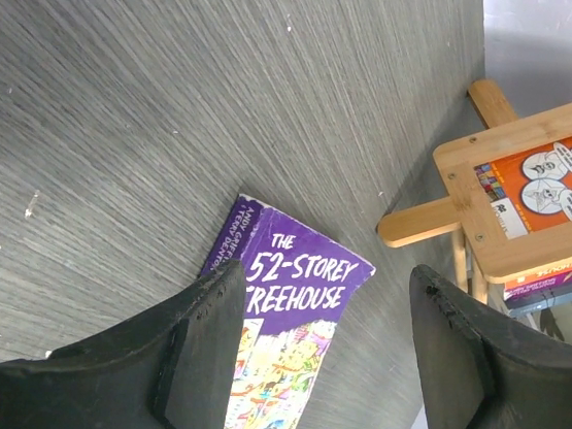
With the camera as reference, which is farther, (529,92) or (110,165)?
(529,92)

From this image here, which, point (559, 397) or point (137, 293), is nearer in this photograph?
point (559, 397)

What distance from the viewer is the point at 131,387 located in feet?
0.217

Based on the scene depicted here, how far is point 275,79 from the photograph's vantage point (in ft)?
0.775

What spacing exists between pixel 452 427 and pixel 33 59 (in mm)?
162

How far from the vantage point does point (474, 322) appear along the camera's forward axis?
8.5 cm

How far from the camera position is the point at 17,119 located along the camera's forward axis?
154 mm

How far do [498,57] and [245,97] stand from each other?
1.246ft

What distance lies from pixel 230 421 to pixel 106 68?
0.211 m

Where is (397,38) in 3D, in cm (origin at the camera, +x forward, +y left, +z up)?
(31.1, -8.0, 12.6)

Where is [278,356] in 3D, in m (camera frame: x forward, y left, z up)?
(0.290, 0.004, -0.092)

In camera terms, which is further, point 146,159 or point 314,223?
point 314,223

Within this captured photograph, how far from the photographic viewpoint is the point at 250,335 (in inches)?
10.33

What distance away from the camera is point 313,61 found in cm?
25.3

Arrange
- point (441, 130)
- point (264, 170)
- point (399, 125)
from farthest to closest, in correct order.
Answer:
point (441, 130) → point (399, 125) → point (264, 170)

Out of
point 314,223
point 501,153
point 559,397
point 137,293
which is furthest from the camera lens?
point 501,153

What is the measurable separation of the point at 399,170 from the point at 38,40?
0.988 ft

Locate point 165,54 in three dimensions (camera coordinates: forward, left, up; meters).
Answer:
(0.185, 0.048, 0.065)

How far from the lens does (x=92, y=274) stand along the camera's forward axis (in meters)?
0.197

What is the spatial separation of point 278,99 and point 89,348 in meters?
0.189

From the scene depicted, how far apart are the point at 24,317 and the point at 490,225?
32.4 centimetres

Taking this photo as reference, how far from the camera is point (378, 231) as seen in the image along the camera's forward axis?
392mm

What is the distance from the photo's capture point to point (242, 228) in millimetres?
238
